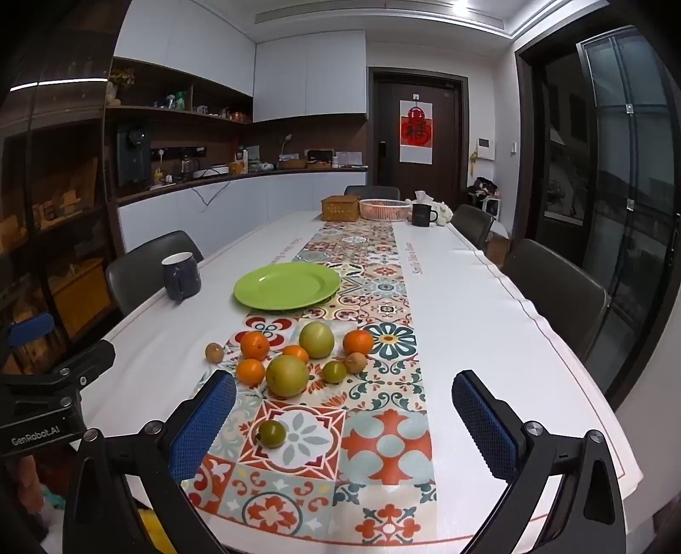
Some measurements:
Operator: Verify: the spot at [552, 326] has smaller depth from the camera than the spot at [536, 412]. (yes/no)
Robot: no
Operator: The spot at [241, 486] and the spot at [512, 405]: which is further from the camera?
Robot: the spot at [512, 405]
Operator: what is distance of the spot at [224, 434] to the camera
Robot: around 23 centimetres
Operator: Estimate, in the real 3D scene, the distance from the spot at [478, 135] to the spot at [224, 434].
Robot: around 274 centimetres
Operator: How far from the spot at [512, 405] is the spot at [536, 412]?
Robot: around 4 centimetres
